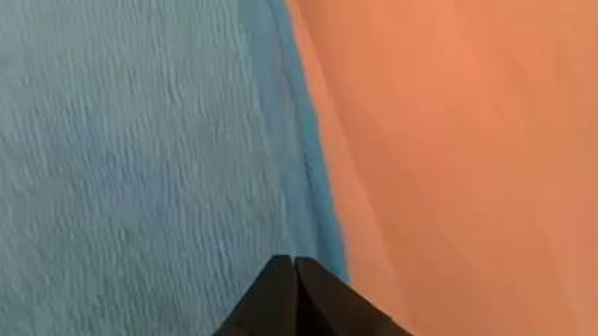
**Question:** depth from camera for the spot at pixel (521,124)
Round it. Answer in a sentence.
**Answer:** The camera is 15 centimeters from the spot at pixel (521,124).

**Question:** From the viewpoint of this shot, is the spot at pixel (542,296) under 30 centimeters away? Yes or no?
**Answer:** Yes.

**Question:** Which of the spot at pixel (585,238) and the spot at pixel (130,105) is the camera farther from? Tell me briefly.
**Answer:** Probably the spot at pixel (585,238).

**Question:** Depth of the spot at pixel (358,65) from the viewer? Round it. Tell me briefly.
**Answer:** About 13 centimeters.

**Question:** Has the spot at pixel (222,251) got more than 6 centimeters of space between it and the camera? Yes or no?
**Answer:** Yes.

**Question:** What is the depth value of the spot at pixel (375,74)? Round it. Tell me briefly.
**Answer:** Looks like 14 centimeters.

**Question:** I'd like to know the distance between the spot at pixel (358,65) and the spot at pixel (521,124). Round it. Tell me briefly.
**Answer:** ~5 centimeters

